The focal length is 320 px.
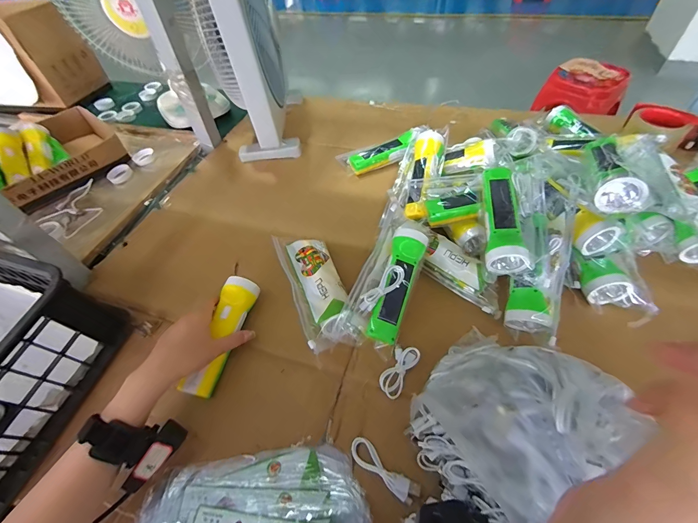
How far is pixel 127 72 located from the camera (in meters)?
1.194

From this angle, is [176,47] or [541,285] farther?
[176,47]

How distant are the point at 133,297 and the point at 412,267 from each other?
0.468 metres

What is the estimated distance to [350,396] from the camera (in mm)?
419

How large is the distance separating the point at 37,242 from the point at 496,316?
0.683 metres

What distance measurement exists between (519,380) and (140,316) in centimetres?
53.8

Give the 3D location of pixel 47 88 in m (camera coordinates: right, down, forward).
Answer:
(-0.909, -0.520, 0.965)

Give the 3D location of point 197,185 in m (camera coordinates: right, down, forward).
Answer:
(-0.337, -0.170, 0.713)

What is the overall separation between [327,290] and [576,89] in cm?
163.9

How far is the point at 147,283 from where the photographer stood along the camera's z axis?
0.556m

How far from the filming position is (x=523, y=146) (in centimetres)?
63.5

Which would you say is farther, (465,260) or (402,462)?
(465,260)

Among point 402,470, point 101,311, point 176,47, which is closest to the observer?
point 402,470

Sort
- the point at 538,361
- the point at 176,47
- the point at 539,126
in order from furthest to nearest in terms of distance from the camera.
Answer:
1. the point at 539,126
2. the point at 176,47
3. the point at 538,361

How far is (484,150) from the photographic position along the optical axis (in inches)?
22.83

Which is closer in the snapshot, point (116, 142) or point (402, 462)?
point (402, 462)

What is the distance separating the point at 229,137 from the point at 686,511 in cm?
93.2

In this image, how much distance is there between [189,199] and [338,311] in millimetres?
457

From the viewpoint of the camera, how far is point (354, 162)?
0.678 meters

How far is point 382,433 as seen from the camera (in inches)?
15.27

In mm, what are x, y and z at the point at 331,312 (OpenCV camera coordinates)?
(-24, 68, 432)

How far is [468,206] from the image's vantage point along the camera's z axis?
20.19 inches

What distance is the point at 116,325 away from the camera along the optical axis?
1.549 feet
